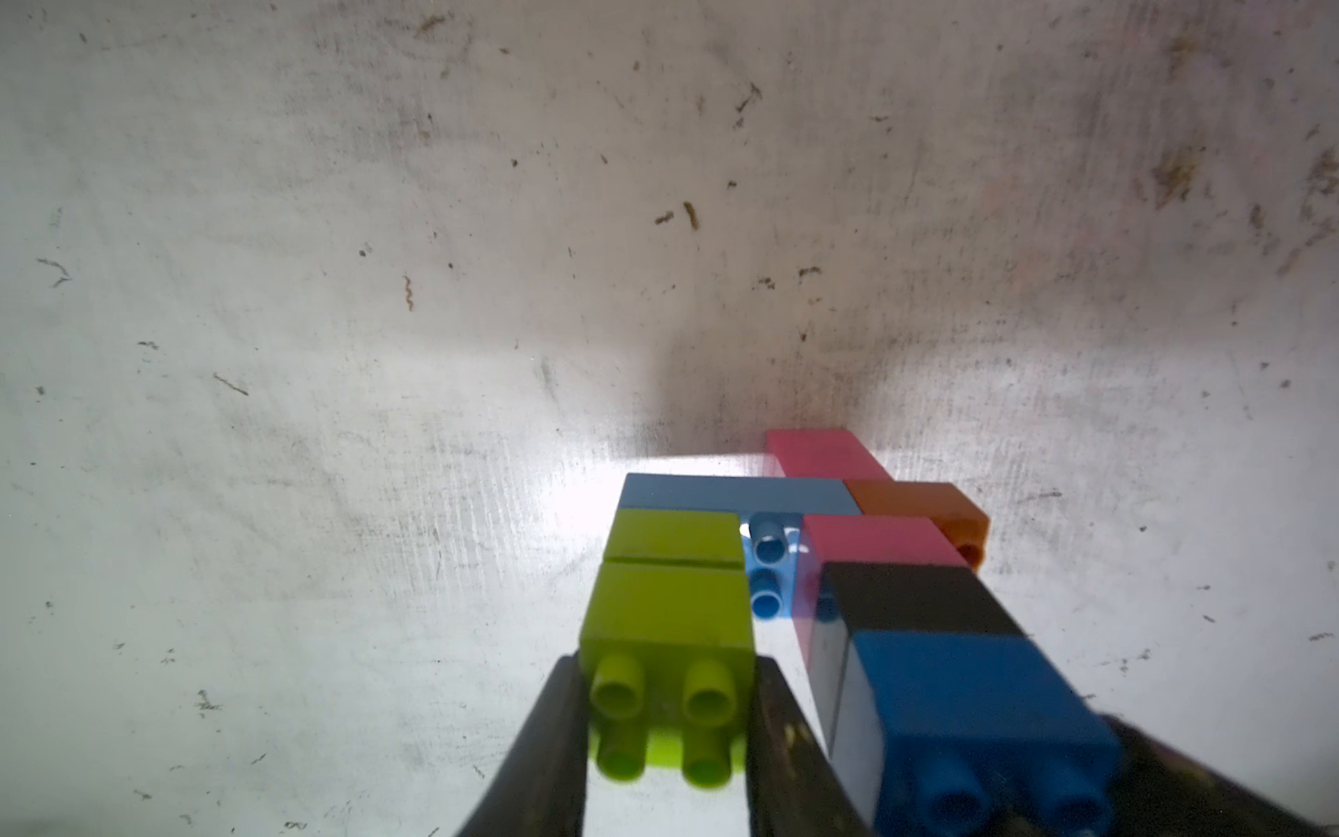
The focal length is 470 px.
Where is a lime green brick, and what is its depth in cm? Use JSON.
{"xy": [690, 538], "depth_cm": 10.8}
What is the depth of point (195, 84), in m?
0.138
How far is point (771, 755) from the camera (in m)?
0.069
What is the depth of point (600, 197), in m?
0.148
